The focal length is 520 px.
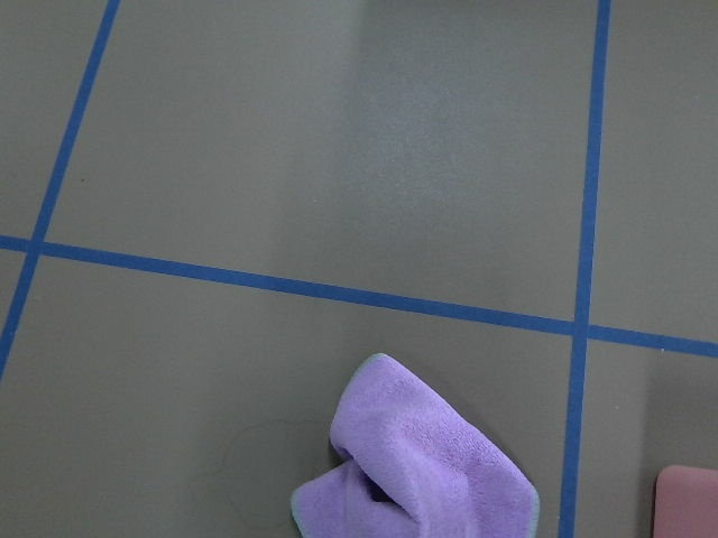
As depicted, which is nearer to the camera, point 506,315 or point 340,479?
point 340,479

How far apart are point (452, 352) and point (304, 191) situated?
6.28 inches

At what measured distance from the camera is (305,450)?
1.146ft

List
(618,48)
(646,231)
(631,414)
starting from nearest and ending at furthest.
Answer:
(631,414), (646,231), (618,48)

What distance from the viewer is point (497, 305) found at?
366 mm

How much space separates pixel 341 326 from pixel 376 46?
224 mm

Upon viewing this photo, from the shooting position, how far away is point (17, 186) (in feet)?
1.290

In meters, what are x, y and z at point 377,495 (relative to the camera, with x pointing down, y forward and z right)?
(0.130, 0.295, 0.010)

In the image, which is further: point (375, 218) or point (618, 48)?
point (618, 48)

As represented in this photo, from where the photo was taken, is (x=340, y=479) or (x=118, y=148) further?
(x=118, y=148)

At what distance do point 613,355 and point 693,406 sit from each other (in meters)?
0.061

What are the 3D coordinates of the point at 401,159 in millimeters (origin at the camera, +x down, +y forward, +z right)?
(-81, 391, 31)

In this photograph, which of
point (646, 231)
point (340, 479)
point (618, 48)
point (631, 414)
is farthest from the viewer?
point (618, 48)

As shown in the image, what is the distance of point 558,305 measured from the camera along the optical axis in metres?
0.365

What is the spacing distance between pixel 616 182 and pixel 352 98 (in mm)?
208

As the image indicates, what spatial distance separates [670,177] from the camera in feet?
1.259

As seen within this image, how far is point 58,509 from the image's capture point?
344mm

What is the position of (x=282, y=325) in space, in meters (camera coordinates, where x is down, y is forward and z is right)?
(0.041, 0.367, -0.055)

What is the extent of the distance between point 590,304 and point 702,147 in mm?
152

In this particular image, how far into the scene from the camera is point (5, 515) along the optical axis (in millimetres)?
343

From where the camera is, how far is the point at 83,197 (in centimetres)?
39.0

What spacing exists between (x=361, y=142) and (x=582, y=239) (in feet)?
0.582

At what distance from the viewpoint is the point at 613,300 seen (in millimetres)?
365
